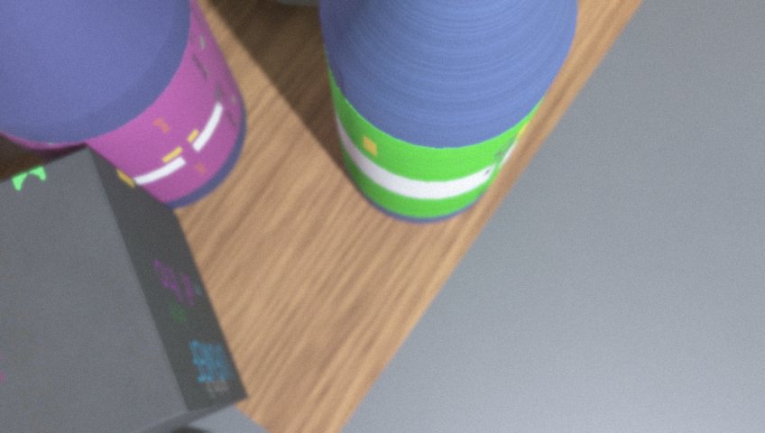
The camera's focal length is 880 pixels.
1. Not the pixel distance, the real one: how far is the surface at (302,365) from the surface at (401,170)? (in cm) Roughly is fine.
10
2. From where this photo was taken, how far away is the surface at (389,356)? (in cm) Roughly is fine.
30
3. Is the distance from the camera to the surface at (553,320) smaller than the distance from the camera to the surface at (4,391)? (yes/no)
No
4. How far off is the surface at (553,320) from the surface at (228,185)? (in cm) Roughly is fine.
12
5. Determine whether the surface at (302,365) is positioned at a distance of less than 10 cm from the camera. (yes/no)
No
6. Along the viewing direction, how far away is the surface at (401,170)? (in cm) Roughly is fine.
23
7. What distance is the surface at (640,205) from the camera at? (in cm) Roughly is fine.
31
8. please estimate depth for the surface at (228,185)
(in cm) Roughly is fine.
31
